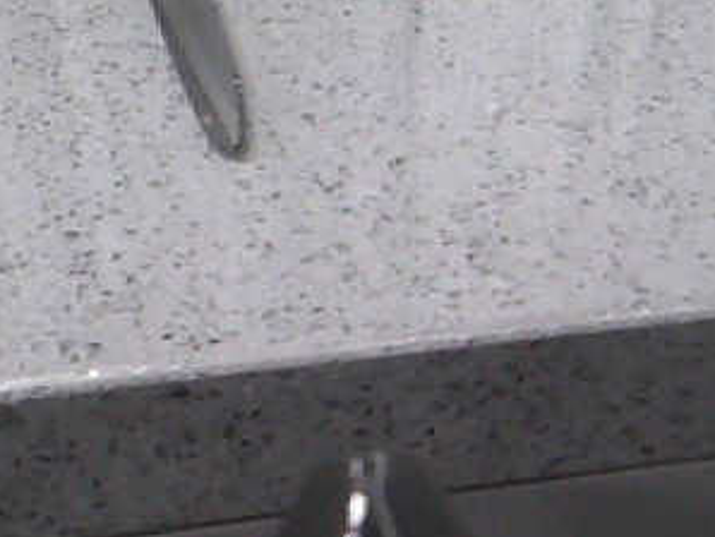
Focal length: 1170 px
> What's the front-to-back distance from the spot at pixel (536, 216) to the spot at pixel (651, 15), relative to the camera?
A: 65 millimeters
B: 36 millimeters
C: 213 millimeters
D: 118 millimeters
A
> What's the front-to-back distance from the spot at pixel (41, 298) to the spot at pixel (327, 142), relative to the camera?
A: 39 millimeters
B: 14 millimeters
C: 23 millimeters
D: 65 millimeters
A
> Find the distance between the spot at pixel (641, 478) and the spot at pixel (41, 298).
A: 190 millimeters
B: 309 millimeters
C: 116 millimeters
C
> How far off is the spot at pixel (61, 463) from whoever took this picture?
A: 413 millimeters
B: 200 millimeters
B
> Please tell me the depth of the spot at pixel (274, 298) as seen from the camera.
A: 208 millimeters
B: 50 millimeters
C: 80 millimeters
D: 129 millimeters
A
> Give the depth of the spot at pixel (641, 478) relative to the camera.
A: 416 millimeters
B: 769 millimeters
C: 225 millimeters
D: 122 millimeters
C
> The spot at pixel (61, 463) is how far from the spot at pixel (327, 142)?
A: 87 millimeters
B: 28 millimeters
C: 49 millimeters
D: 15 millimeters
A
